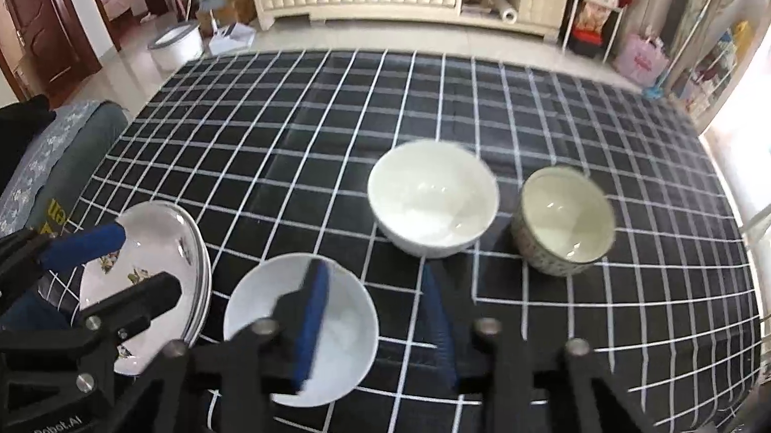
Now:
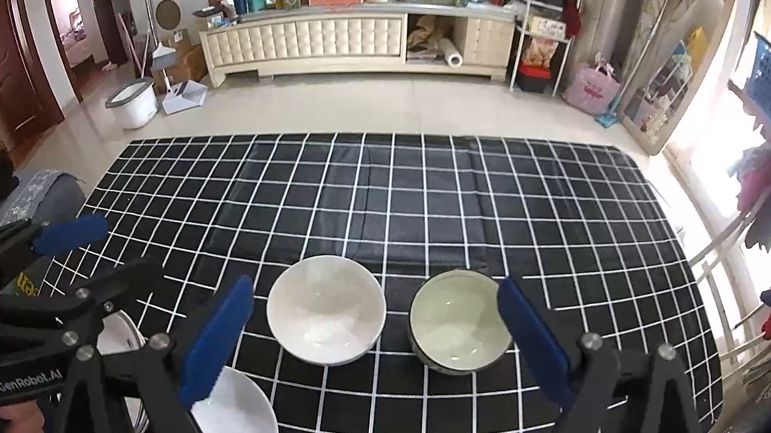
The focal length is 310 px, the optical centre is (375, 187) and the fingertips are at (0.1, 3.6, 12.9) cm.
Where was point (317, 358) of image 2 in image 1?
[424, 240]
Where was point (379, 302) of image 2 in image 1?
[488, 189]
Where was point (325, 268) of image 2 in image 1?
[431, 152]
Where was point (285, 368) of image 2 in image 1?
[373, 268]
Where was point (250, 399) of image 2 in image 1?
[345, 294]
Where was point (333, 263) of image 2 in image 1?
[439, 147]
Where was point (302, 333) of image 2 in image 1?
[404, 215]
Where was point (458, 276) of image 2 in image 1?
[557, 175]
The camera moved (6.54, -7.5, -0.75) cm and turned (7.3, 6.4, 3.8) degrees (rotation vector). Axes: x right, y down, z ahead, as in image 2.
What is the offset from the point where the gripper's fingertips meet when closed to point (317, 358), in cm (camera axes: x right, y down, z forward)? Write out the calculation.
In image 1: (424, 240)
Lens distortion: too large to triangulate
Estimated depth ~ 23.4 cm
Right of the camera ~ -5.0 cm
Down from the camera ~ 14.7 cm
From the fingertips = (right, down, depth) - fingertips = (-5.0, 14.7, 23.4) - (0.1, 3.6, 12.9) = (-5.1, 11.1, 10.5) cm
If I closed now, would that point be between the fingertips? no
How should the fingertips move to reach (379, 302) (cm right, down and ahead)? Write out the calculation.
In image 1: (488, 189)
Lens distortion: too large to triangulate
Estimated depth ~ 26.8 cm
Right of the camera ~ 0.3 cm
Down from the camera ~ 10.5 cm
From the fingertips = (right, down, depth) - fingertips = (0.3, 10.5, 26.8) - (0.1, 3.6, 12.9) = (0.2, 6.9, 13.9) cm
If I closed now, would that point be between the fingertips? no
